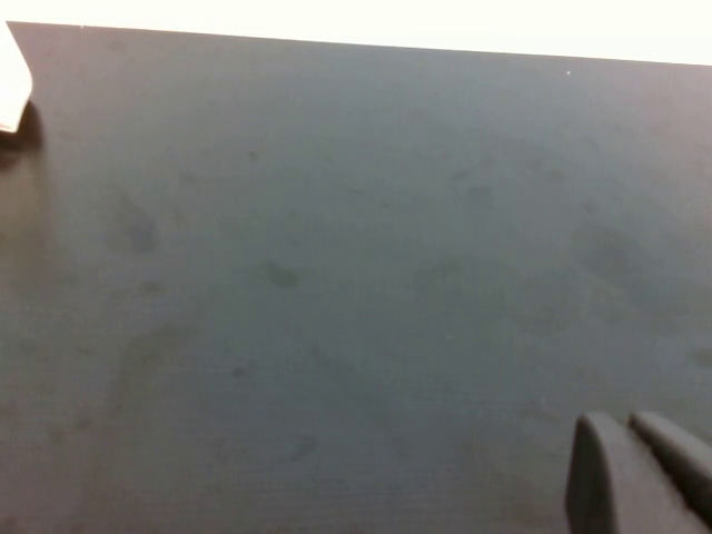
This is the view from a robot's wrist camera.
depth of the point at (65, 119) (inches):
14
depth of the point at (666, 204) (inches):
16
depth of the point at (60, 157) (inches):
13
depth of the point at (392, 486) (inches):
9
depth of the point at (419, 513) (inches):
9
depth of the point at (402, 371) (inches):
11
